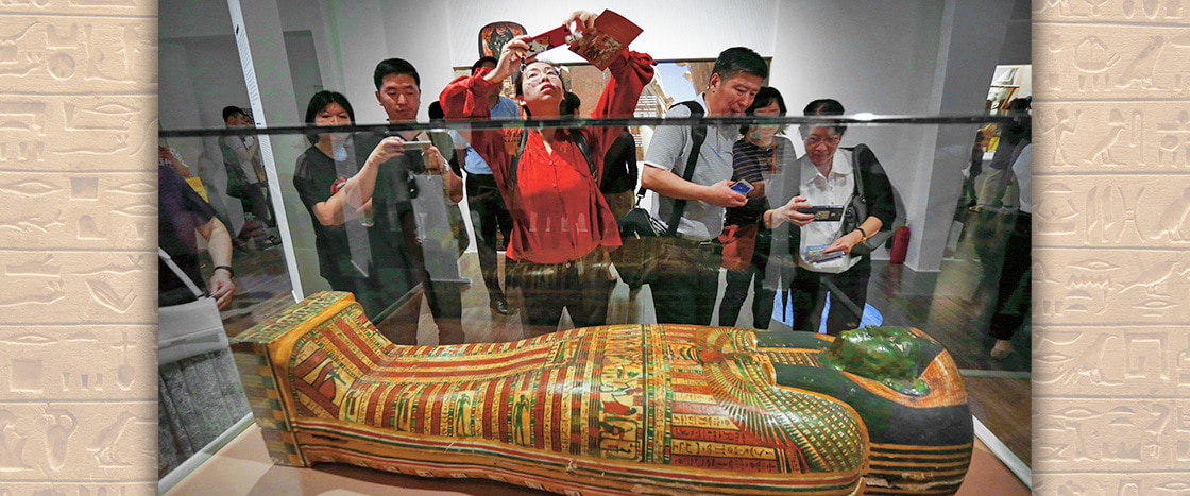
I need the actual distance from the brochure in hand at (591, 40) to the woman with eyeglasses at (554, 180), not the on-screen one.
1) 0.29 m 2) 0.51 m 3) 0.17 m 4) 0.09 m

2) 0.51 m

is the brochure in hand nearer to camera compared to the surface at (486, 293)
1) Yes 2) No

1) Yes

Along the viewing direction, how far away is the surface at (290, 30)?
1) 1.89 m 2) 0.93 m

1) 1.89 m

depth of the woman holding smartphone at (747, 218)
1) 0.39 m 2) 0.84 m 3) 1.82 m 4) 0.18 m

3) 1.82 m

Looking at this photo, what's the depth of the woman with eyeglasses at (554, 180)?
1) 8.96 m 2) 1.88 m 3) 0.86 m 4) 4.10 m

2) 1.88 m

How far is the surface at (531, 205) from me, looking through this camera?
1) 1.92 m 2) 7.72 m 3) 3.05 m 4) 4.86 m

1) 1.92 m

